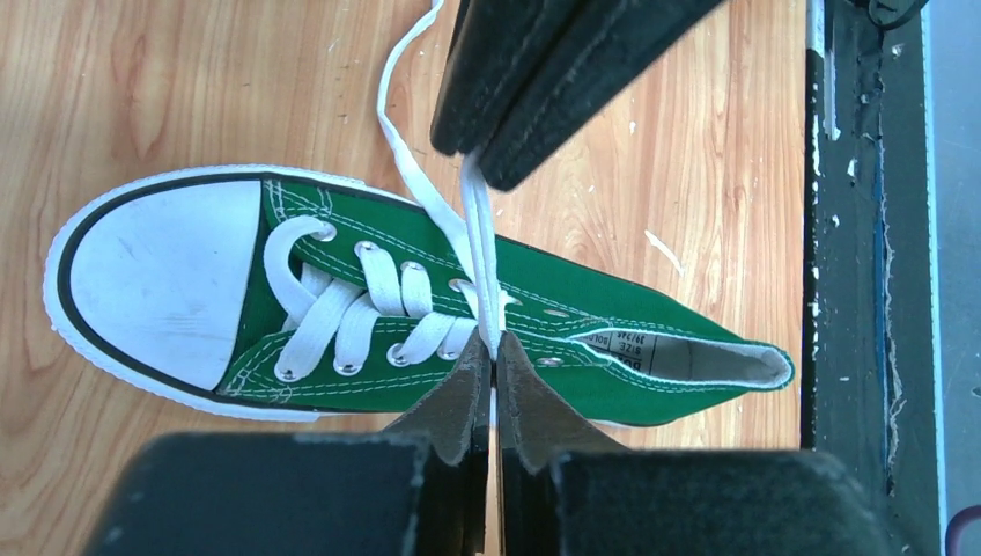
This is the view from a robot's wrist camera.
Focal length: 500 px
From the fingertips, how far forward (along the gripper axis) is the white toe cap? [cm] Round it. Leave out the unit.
2
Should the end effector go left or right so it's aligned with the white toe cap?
left
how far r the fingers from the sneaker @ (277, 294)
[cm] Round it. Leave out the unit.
7
